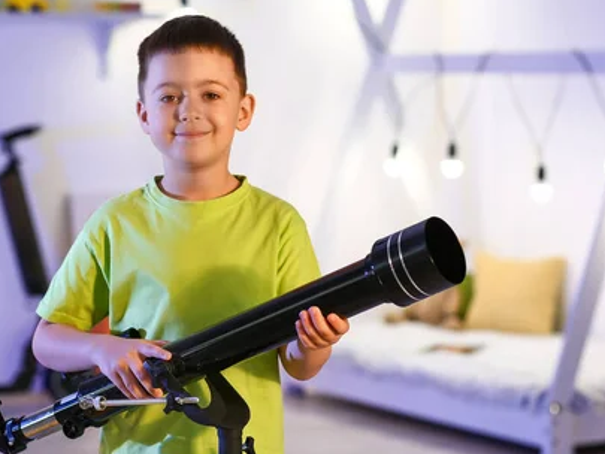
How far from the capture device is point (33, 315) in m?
5.62

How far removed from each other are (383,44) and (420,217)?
116 cm

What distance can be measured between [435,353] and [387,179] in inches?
53.4

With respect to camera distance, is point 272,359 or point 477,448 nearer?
point 272,359

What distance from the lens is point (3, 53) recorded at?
5535 mm

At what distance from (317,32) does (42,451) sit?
7.77ft

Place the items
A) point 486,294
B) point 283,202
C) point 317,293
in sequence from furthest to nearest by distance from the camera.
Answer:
1. point 486,294
2. point 283,202
3. point 317,293

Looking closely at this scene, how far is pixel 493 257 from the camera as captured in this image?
19.2ft

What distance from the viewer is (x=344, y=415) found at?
5269 millimetres

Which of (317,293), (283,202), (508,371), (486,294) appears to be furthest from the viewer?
(486,294)

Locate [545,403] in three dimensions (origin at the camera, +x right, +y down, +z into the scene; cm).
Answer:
(77, 56, 432)

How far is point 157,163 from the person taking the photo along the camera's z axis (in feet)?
19.1

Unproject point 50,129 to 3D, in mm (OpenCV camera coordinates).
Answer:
(-1061, -411, 5650)

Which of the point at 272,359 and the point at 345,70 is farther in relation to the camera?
the point at 345,70

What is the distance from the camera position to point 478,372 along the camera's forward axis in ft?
15.2

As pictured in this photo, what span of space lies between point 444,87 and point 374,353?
1622 millimetres

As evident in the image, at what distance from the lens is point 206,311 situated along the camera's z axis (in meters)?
1.56

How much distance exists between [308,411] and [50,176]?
4.83 feet

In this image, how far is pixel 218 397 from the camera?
1400mm

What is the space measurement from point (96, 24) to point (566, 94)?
1.97 metres

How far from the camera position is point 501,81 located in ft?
19.7

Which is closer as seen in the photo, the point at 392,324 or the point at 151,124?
the point at 151,124

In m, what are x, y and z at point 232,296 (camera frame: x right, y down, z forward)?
(-0.08, 0.08, 1.57)
